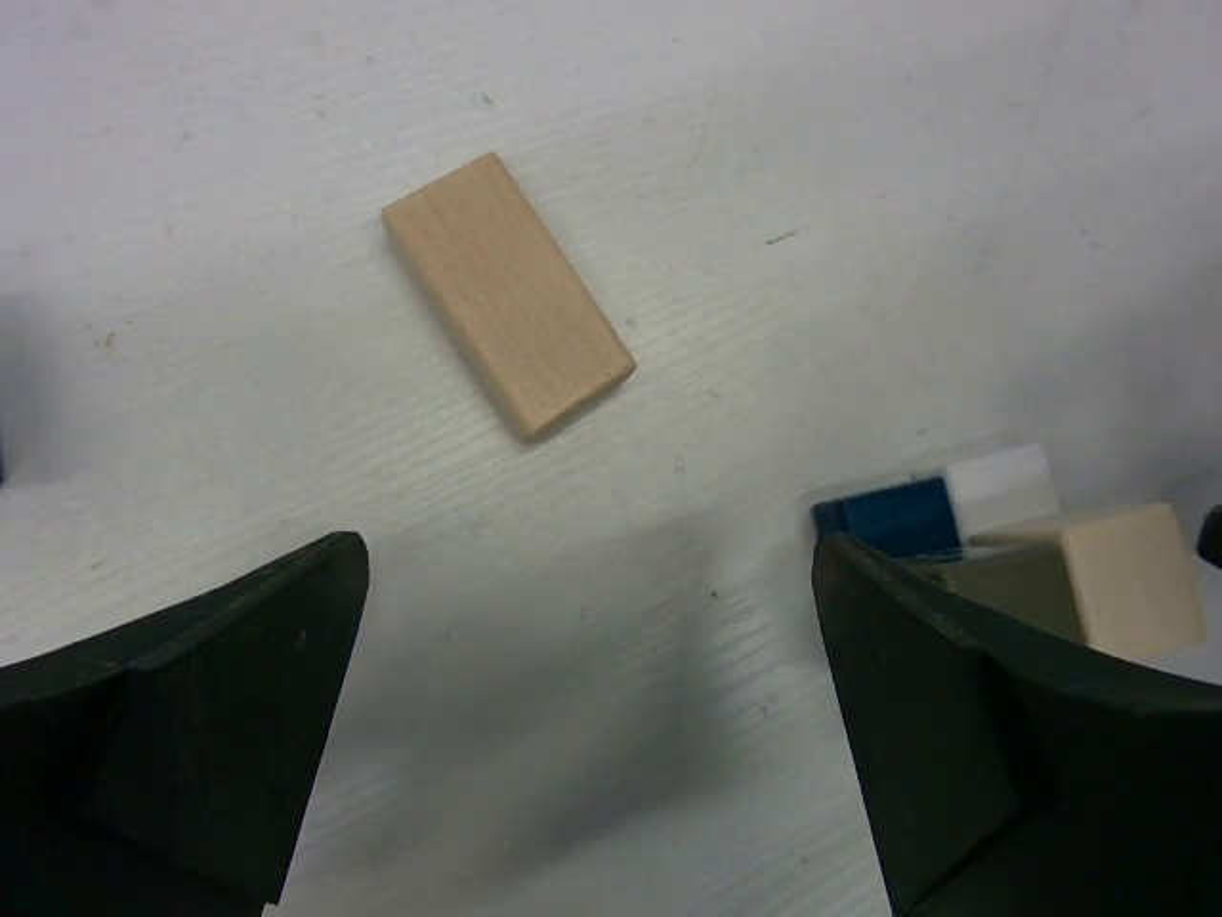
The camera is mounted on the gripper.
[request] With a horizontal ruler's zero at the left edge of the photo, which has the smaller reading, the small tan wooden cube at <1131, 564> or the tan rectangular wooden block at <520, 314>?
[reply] The tan rectangular wooden block.
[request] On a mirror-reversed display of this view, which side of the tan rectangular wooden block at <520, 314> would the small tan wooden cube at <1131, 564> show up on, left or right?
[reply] Left.
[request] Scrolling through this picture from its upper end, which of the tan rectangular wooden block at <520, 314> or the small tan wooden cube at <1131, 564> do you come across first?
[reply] The tan rectangular wooden block.
